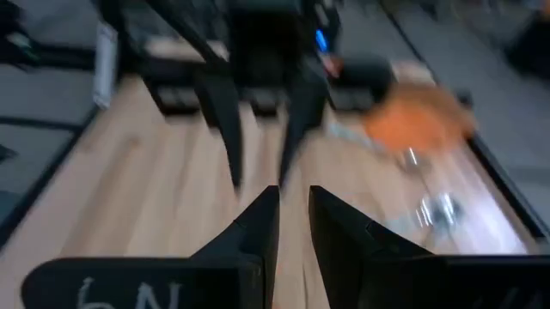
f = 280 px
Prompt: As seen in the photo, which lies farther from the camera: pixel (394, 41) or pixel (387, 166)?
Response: pixel (394, 41)

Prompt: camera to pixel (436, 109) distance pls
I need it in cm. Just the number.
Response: 59.0

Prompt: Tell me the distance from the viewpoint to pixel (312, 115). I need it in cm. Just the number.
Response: 19.8

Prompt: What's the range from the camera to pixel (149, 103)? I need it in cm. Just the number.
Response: 55.1

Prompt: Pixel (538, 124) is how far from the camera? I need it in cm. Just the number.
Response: 221.1

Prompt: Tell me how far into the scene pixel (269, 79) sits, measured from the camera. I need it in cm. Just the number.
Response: 21.1

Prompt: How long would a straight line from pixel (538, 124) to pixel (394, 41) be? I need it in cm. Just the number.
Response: 152.7

